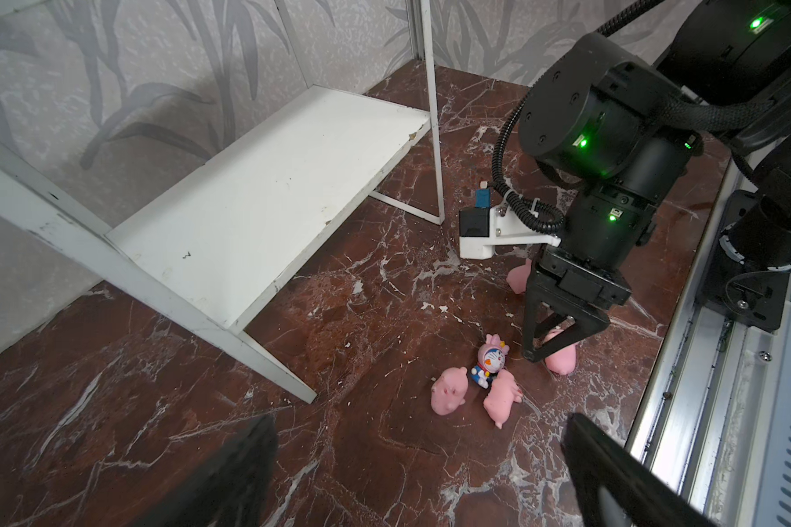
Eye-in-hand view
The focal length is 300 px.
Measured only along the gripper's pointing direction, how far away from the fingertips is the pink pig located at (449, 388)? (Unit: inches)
5.9 in along the approach axis.
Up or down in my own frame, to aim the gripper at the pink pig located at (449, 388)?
Shift down.
